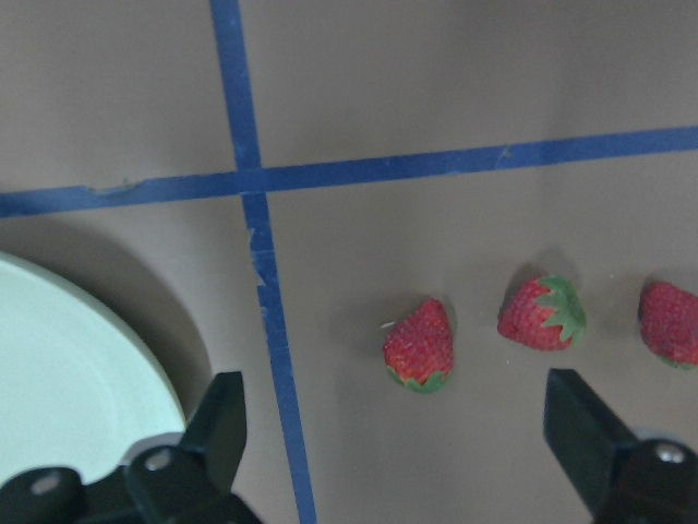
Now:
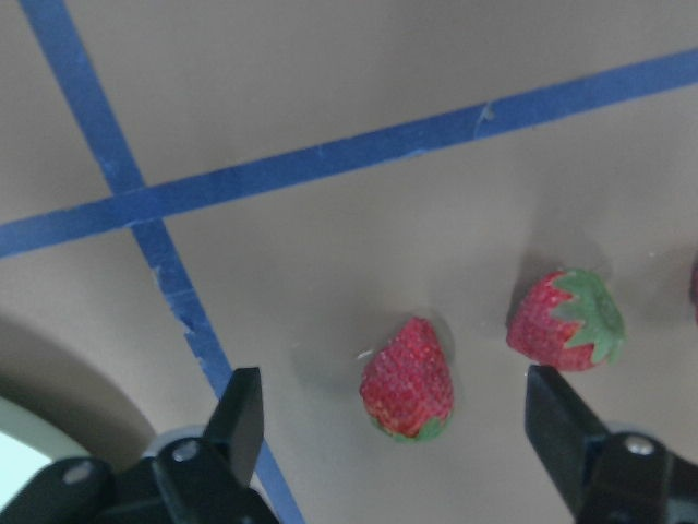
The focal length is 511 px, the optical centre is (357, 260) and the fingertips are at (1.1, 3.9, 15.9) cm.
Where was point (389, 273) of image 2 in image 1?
[419, 261]
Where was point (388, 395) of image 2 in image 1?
[407, 349]
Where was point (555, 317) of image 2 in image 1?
[537, 304]
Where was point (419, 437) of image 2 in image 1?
[425, 385]
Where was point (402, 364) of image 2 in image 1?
[420, 328]
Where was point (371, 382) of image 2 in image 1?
[394, 339]
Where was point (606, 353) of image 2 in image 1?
[571, 335]
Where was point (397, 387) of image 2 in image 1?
[415, 343]
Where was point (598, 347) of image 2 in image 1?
[565, 329]
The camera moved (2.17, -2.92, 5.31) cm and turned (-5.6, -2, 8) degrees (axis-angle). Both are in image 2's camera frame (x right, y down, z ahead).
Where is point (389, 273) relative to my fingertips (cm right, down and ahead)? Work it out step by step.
Same point in image 1: (419, 261)
Lens distortion: small
With the camera's turn undone = (419, 261) rotated by (5.6, 2, -8) degrees = (434, 201)
Disparity in y = 201 − 273 = -72 px
Pixels from centre = 201 − 260 = -59 px
Depth = (focal length × move down − pixels from centre × move ahead) ÷ disparity = (511 × (-2.92) − (-59) × 5.31) ÷ (-72) = (-1492.12 − (-313.29)) ÷ (-72) = -1178.83 ÷ (-72) = 16.4 cm
Right of the camera = (x − centre x) × depth ÷ focal length = (389 − 357) × 16.4 ÷ 511 = 1.0 cm
Down from the camera = (y − centre y) × depth ÷ focal length = (273 − 260) × 16.4 ÷ 511 = 0.4 cm
From the fingertips = (right, down, depth) − fingertips = (1.0, 0.4, 16.4) − (1.1, 3.9, 15.9) = (-0.1, -3.5, 0.5) cm
Would the fingertips close on that exact spot? no
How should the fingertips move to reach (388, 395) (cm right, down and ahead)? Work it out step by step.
Same point in image 1: (407, 349)
Lens distortion: small
With the camera's turn undone = (407, 349) rotated by (5.6, 2, -8) degrees = (433, 290)
Disparity in y = 290 − 395 = -105 px
Pixels from centre = 290 − 260 = 30 px
Depth = (focal length × move down − pixels from centre × move ahead) ÷ disparity = (511 × (-2.92) − 30 × 5.31) ÷ (-105) = (-1492.12 − 159.3) ÷ (-105) = -1651.42 ÷ (-105) = 15.7 cm
Right of the camera = (x − centre x) × depth ÷ focal length = (388 − 357) × 15.7 ÷ 511 = 1.0 cm
Down from the camera = (y − centre y) × depth ÷ focal length = (395 − 260) × 15.7 ÷ 511 = 4.1 cm
From the fingertips = (right, down, depth) − fingertips = (1.0, 4.1, 15.7) − (1.1, 3.9, 15.9) = (-0.1, 0.2, -0.2) cm
Would the fingertips close on that exact spot? yes
